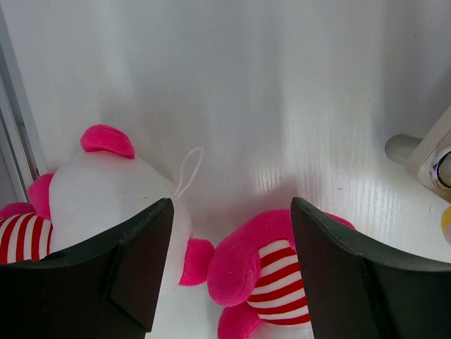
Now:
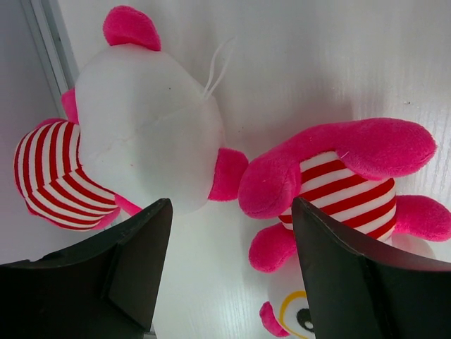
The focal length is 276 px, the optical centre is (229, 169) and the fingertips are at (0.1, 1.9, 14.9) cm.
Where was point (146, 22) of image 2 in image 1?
[123, 140]
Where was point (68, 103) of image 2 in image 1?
[36, 195]
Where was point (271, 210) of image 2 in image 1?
[237, 299]
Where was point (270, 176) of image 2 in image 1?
[234, 267]
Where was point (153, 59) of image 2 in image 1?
[129, 167]
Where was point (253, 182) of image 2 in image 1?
[220, 272]
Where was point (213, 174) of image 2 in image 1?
[183, 262]
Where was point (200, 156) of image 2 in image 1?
[172, 251]
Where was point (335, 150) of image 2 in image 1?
[287, 239]
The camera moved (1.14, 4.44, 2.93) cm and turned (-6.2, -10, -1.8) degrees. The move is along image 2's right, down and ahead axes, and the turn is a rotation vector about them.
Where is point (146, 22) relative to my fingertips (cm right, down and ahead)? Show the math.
Match in image 1: (123, 140)
Lens distortion: small
With the camera's turn undone = (123, 140) rotated by (6.2, 10, 1.8) degrees = (175, 109)
Shift in y = 109 - 22 = 87 px
Pixels from centre = 109 - 169 = -60 px
Depth = (focal length * move down - pixels from centre * move ahead) / shift = (276 * 4.44 - (-60) * 2.93) / 87 = (1225.44 - (-175.8)) / 87 = 1401.24 / 87 = 16.1 cm
Right of the camera = (x - centre x) * depth / focal length = (146 - 229) * 16.1 / 276 = -4.8 cm
Down from the camera = (y - centre y) * depth / focal length = (22 - 169) * 16.1 / 276 = -8.6 cm
Offset = (right, down, depth) - fingertips = (-4.8, -8.6, 16.1) - (0.1, 1.9, 14.9) = (-4.9, -10.5, 1.2) cm
Between the fingers? no
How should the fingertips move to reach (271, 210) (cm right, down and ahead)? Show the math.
Match in image 1: (237, 299)
Lens distortion: small
With the camera's turn undone = (237, 299) rotated by (6.2, 10, 1.8) degrees = (281, 267)
Shift in y = 267 - 210 = 57 px
Pixels from centre = 267 - 169 = 98 px
Depth = (focal length * move down - pixels from centre * move ahead) / shift = (276 * 4.44 - 98 * 2.93) / 57 = (1225.44 - 287.14) / 57 = 938.3 / 57 = 16.5 cm
Right of the camera = (x - centre x) * depth / focal length = (271 - 229) * 16.5 / 276 = 2.5 cm
Down from the camera = (y - centre y) * depth / focal length = (210 - 169) * 16.5 / 276 = 2.5 cm
Offset = (right, down, depth) - fingertips = (2.5, 2.5, 16.5) - (0.1, 1.9, 14.9) = (2.4, 0.6, 1.6) cm
Between the fingers? maybe
